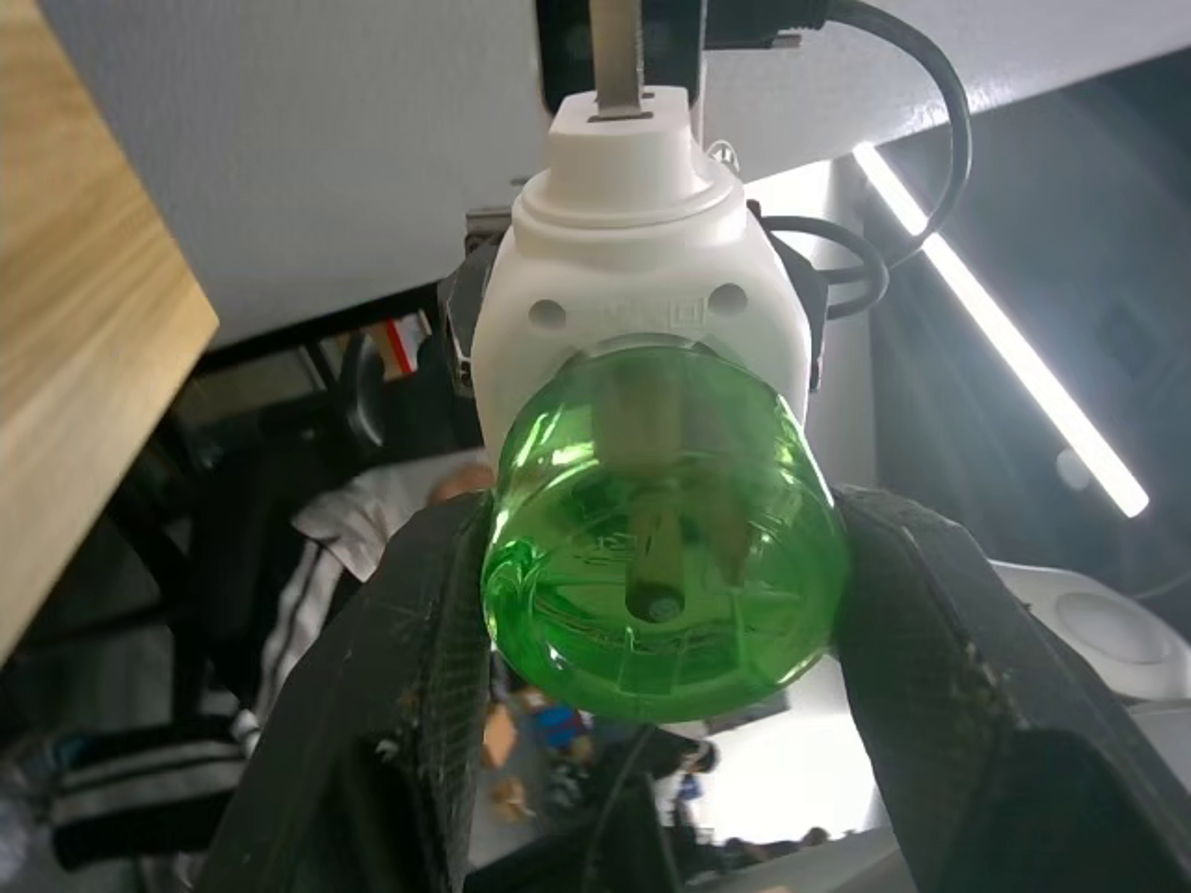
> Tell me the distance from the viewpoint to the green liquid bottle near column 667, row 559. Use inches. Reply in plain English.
Seen from the camera, the green liquid bottle near column 667, row 559 lies at a depth of 3.2 in.
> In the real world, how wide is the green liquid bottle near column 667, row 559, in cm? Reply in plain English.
The green liquid bottle near column 667, row 559 is roughly 3.9 cm across.
